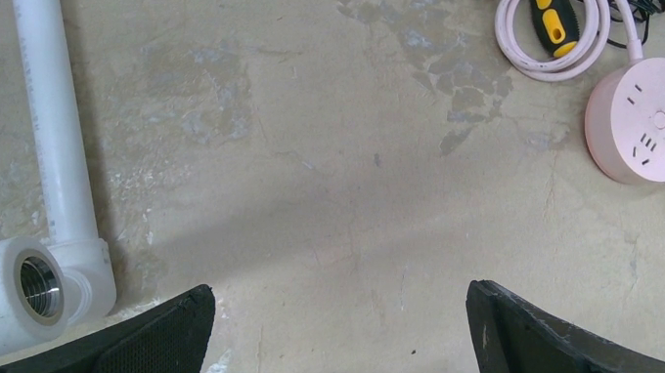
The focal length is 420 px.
If this photo were rotated a full 360 degrees, would the white pipe located at 51,127 end up to the left or right of the round pink socket located at 648,120?

left

To move the view from the white pipe located at 51,127 over to the round pink socket located at 648,120, should the camera pan right or left?

right

